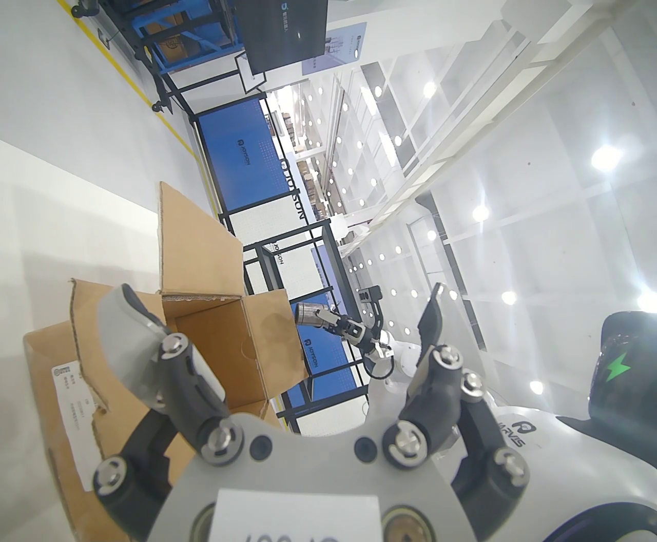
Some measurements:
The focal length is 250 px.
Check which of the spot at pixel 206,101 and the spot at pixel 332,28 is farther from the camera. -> The spot at pixel 206,101
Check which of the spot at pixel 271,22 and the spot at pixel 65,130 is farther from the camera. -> The spot at pixel 271,22
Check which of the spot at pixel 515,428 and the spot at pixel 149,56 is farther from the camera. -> The spot at pixel 149,56
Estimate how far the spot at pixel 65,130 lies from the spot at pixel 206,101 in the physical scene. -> 2.85 meters
